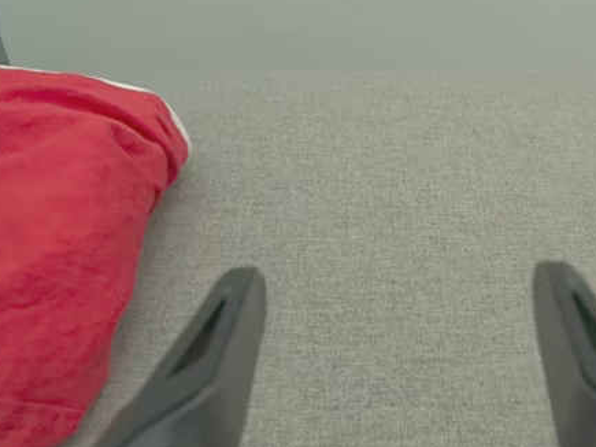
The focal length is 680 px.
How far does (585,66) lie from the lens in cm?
73.4

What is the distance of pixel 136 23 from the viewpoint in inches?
29.33

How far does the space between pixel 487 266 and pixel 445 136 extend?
11.1 cm

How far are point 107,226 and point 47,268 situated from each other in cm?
2.8

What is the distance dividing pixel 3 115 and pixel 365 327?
15.8 cm

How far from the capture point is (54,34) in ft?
2.49

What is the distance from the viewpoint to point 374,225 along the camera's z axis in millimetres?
300

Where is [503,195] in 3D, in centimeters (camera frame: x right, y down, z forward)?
(9.8, -1.3, 31.7)

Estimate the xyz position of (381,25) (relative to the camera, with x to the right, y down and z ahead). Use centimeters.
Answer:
(9.0, -21.2, 72.5)

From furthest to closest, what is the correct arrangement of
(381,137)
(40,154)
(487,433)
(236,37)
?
(236,37) > (381,137) > (40,154) > (487,433)

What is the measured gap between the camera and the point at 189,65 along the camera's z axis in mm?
767

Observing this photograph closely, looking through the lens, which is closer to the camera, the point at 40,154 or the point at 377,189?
the point at 40,154

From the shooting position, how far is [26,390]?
0.685 feet

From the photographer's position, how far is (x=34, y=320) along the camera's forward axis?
0.698 ft

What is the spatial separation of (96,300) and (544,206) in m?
0.20

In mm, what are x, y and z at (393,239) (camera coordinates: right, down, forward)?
(42, 7, 291)

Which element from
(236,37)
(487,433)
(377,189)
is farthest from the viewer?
(236,37)

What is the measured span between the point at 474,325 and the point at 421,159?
4.65 inches

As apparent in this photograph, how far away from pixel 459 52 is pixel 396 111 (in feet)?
1.24

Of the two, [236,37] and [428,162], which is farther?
[236,37]

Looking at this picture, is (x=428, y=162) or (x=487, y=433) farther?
(x=428, y=162)

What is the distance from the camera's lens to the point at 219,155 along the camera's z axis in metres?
0.35

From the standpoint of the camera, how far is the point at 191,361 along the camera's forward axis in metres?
0.09
